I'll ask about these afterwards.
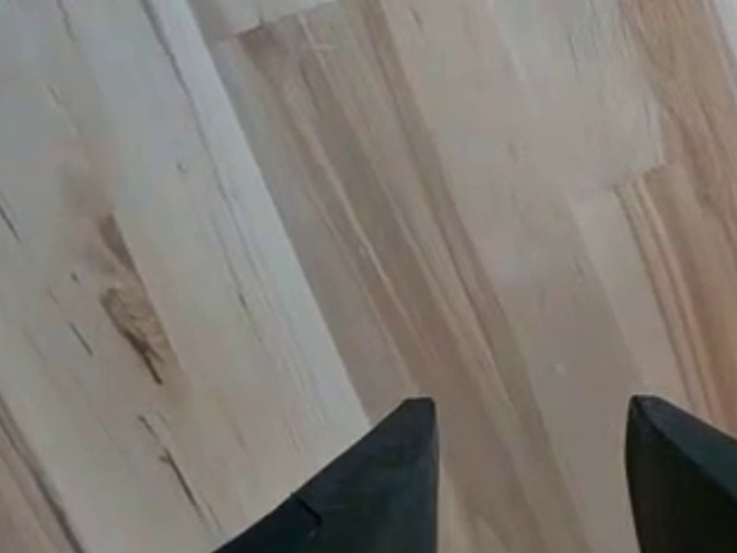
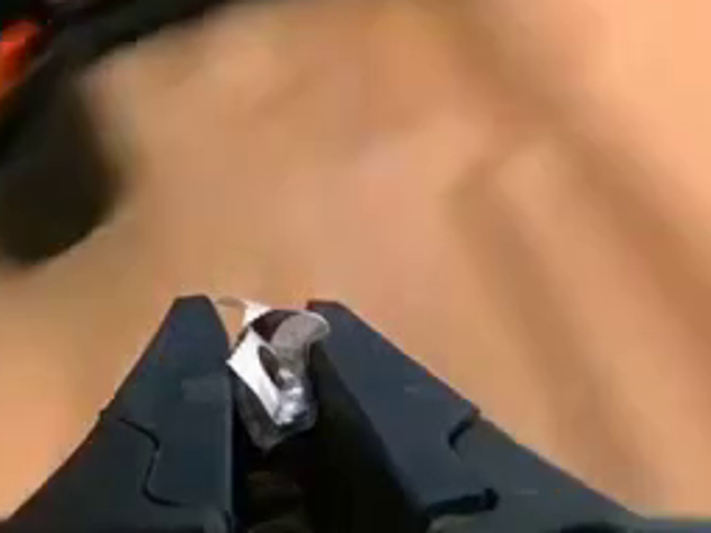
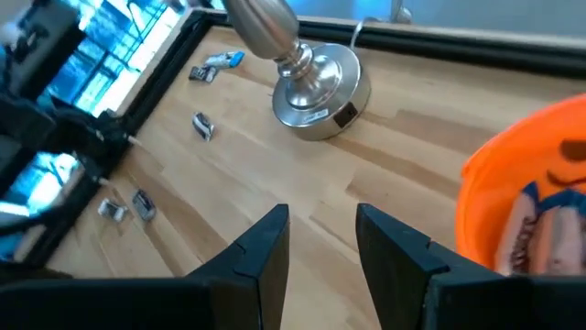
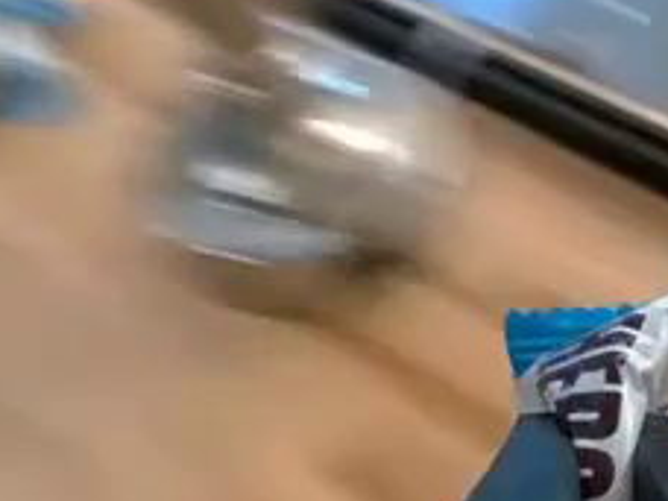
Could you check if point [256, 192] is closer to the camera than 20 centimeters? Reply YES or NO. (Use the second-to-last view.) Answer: NO
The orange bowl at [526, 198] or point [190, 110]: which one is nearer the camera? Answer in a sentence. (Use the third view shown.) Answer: Pretty sure it's the orange bowl at [526, 198].
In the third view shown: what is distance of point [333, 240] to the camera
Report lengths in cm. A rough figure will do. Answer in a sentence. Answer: I'd say 32 centimeters.
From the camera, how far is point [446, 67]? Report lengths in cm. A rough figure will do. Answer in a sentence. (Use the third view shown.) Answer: Point [446, 67] sits about 33 centimeters away.
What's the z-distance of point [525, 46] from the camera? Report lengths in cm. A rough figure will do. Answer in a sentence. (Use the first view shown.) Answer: I'd estimate 25 centimeters.
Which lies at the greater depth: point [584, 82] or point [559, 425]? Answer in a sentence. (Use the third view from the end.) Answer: I think point [584, 82].
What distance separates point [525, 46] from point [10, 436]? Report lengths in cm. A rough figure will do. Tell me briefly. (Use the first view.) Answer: About 20 centimeters.
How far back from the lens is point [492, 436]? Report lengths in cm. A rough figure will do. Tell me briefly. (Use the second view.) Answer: 7 centimeters from the camera.
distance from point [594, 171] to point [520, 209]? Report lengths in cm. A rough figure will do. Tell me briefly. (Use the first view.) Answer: approx 3 centimeters
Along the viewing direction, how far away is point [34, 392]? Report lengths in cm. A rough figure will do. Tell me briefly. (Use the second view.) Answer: 44 centimeters or so.
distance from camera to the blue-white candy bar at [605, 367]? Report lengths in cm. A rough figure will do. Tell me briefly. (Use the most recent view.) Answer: 10 centimeters from the camera.
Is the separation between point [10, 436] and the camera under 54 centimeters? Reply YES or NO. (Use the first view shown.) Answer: YES
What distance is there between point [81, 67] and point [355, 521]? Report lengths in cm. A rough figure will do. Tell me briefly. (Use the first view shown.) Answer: 21 centimeters or so.
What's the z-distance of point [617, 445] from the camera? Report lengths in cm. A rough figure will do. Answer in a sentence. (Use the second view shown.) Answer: I'd estimate 36 centimeters.
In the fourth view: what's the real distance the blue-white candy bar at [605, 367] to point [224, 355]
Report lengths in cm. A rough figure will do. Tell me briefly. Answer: ~31 centimeters
